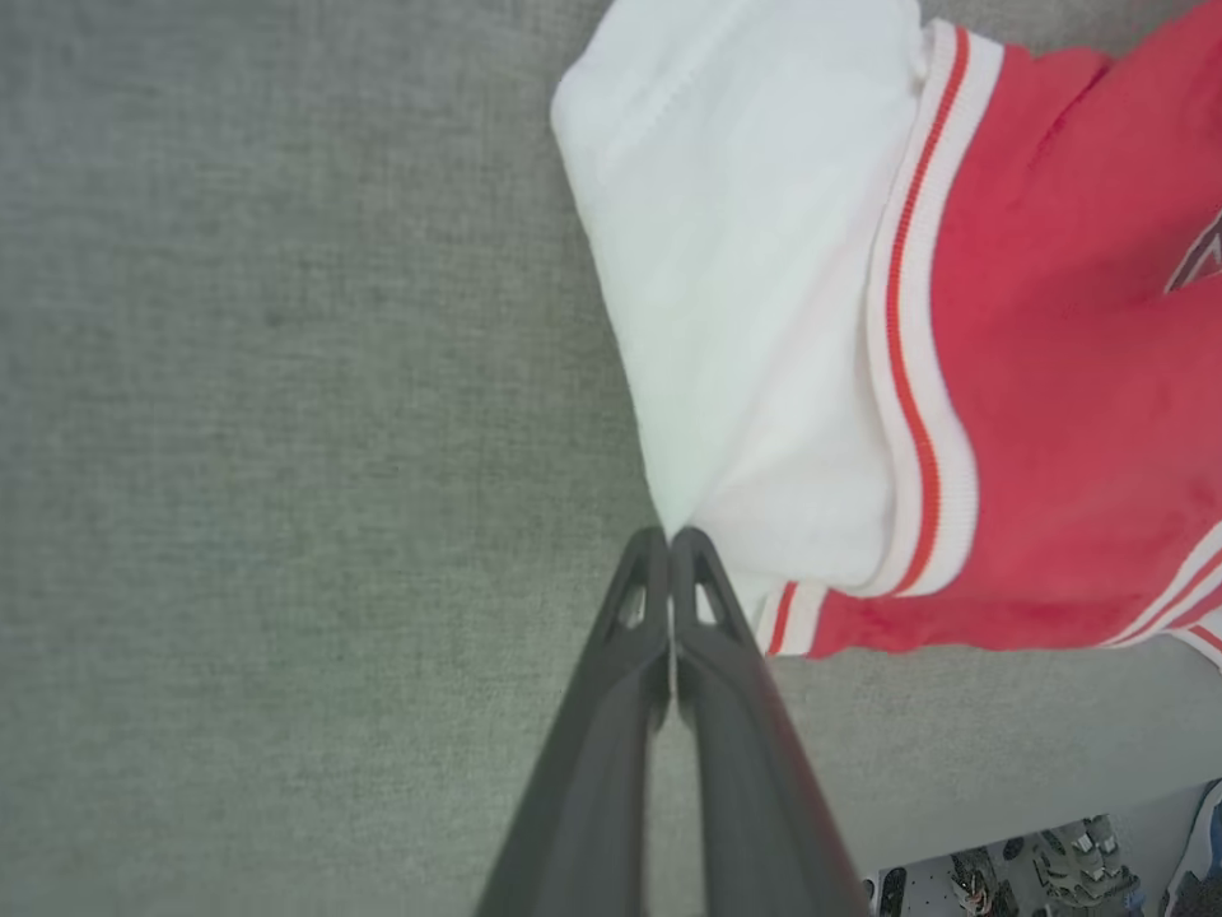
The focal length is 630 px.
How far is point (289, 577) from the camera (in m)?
0.115
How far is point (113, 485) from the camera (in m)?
0.102
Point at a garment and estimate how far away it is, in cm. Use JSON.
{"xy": [1077, 420], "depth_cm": 13.3}
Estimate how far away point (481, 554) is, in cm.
12.5
